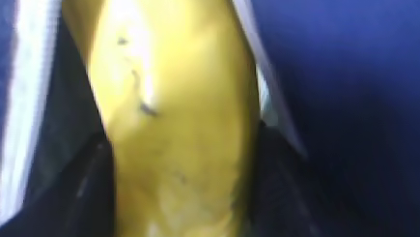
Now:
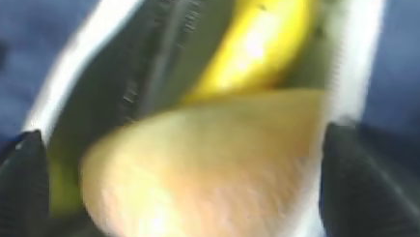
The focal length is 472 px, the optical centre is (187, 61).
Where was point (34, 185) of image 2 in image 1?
on the gripper
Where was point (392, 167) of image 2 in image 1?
on the gripper
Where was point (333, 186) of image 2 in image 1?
on the gripper
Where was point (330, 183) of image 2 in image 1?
on the gripper
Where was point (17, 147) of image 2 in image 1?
on the gripper
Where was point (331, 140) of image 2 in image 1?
on the gripper
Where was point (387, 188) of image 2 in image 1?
on the gripper
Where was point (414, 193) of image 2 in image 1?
on the gripper
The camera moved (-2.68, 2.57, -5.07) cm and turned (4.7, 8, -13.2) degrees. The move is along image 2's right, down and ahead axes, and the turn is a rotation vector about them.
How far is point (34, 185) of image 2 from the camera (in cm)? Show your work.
Match in image 1: it moves with the camera, so can't triangulate
Estimated depth ~ 10.9 cm
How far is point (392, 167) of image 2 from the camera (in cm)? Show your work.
Match in image 1: it moves with the camera, so can't triangulate
Estimated depth ~ 9.6 cm
